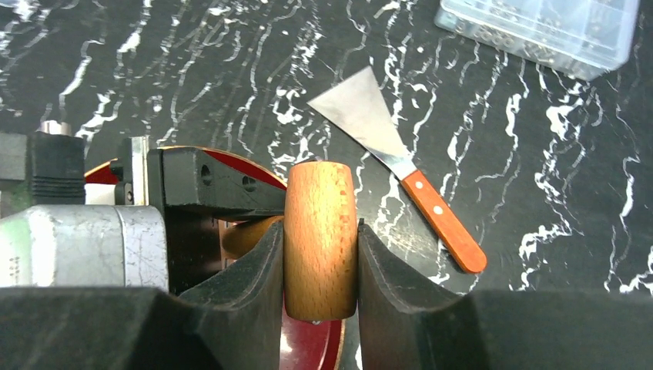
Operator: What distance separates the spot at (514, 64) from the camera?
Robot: about 15.2 in
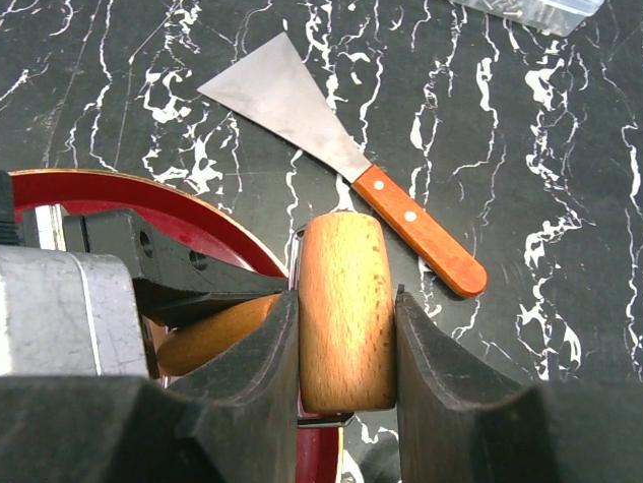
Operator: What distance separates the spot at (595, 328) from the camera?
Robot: about 12.3 in
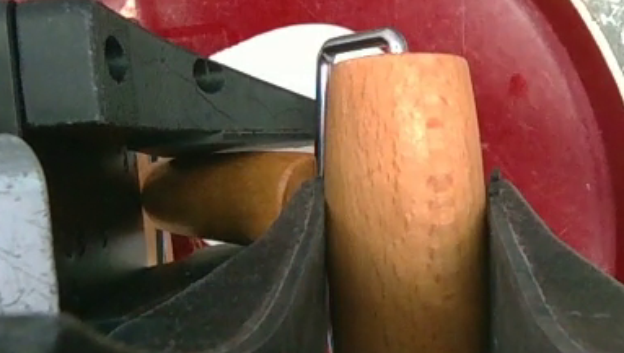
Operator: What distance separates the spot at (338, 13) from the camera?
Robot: about 9.7 in
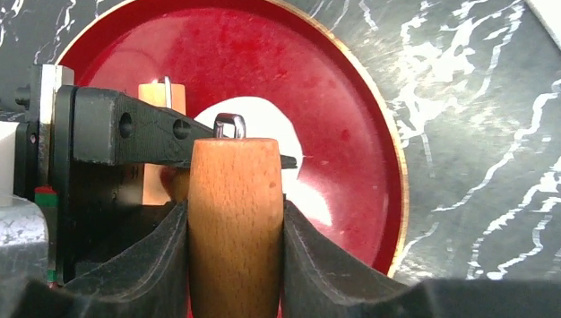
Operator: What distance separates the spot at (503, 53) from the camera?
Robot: about 10.2 in
